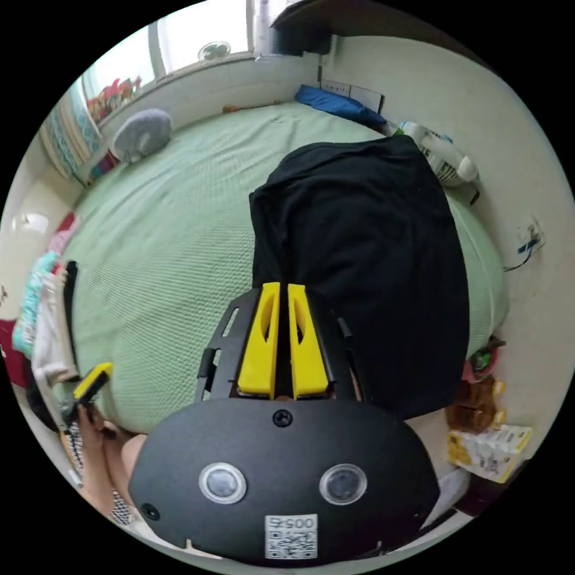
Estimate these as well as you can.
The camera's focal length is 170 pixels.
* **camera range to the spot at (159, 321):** 21.8 centimeters
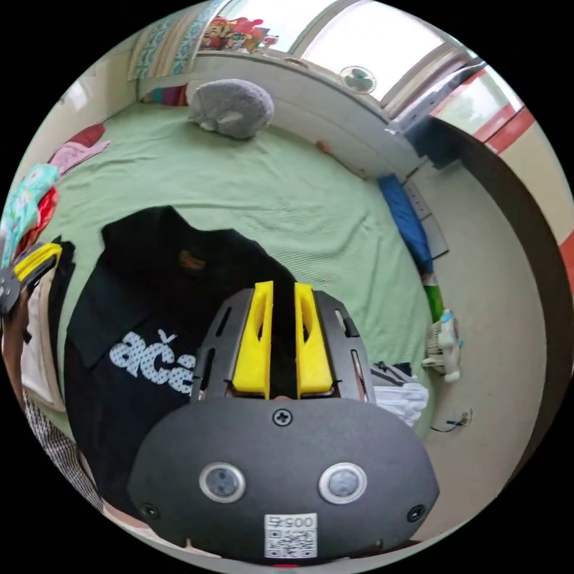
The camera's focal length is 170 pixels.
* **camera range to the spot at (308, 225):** 48.0 centimeters
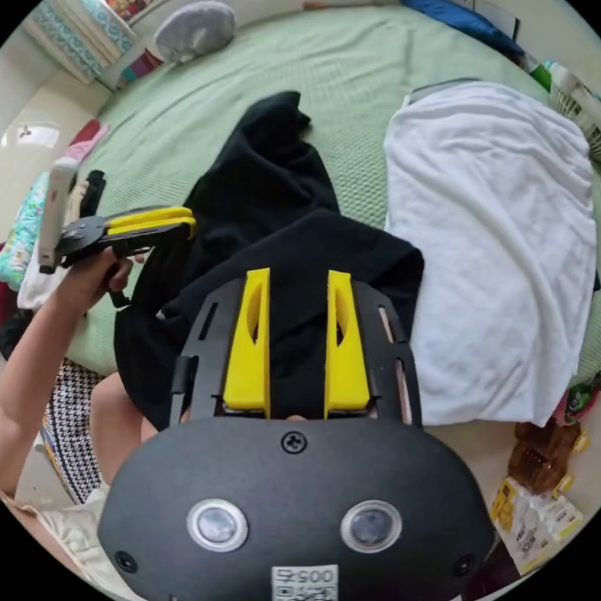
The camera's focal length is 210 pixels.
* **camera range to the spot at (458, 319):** 13.9 centimeters
